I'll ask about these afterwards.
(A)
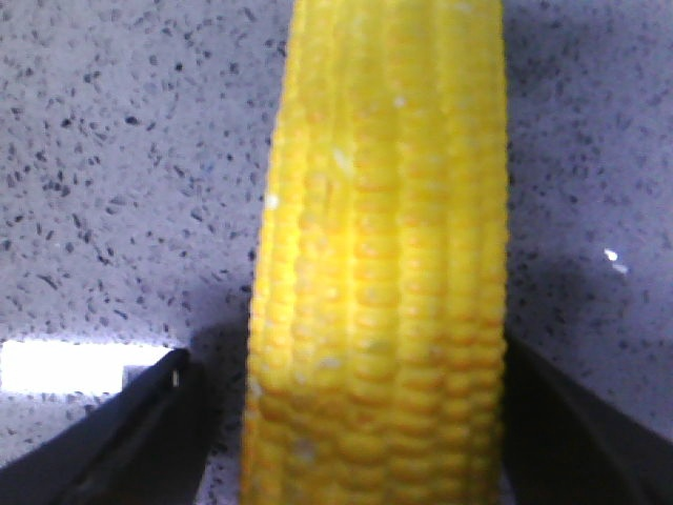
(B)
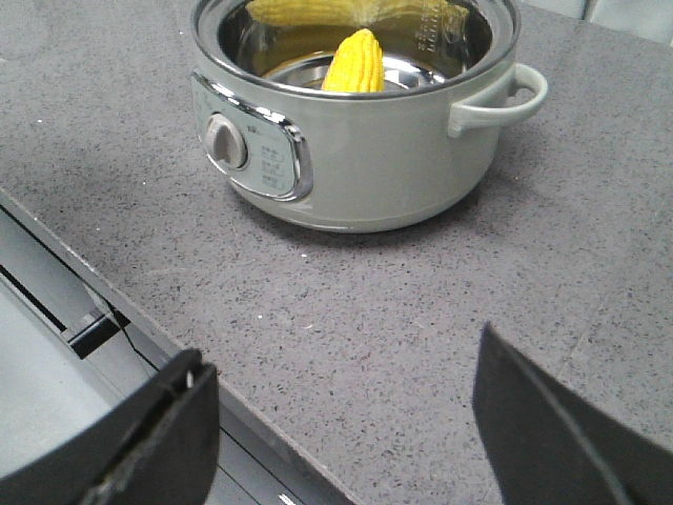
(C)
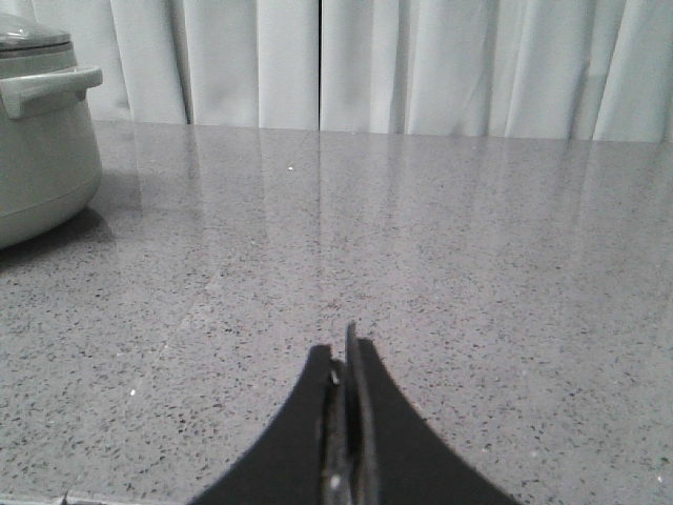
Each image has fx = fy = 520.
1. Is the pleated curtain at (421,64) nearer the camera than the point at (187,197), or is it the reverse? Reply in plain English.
Looks like the point at (187,197).
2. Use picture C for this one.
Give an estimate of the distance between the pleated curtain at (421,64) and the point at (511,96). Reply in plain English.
Around 132 mm, point to point.
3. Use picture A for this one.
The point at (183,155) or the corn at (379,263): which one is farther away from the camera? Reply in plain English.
the point at (183,155)
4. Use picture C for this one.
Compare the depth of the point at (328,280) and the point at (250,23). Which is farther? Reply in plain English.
The point at (250,23) is the farther one.
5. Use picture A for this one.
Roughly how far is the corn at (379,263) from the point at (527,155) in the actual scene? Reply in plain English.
Straight line: 71 mm.
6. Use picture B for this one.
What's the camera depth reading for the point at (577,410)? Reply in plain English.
That's 82 mm.
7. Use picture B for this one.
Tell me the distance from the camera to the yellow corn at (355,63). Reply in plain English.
I'd estimate 418 mm.
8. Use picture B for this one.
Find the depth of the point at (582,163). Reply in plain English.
Approximately 472 mm.
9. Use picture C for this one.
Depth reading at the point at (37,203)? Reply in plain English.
The depth is 357 mm.
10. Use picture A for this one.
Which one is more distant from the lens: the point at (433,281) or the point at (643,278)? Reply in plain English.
Probably the point at (643,278).
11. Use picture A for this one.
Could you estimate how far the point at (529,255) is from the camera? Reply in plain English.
134 mm, roughly.
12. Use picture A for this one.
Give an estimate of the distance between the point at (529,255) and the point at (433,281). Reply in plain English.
approx 60 mm
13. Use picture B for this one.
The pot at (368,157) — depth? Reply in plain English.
Depth: 334 mm.
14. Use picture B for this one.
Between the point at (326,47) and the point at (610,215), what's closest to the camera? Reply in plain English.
Closer: the point at (610,215)
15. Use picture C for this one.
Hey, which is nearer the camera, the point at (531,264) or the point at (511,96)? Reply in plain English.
It's the point at (531,264).
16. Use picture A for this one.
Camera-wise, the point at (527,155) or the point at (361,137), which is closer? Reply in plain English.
The point at (361,137).
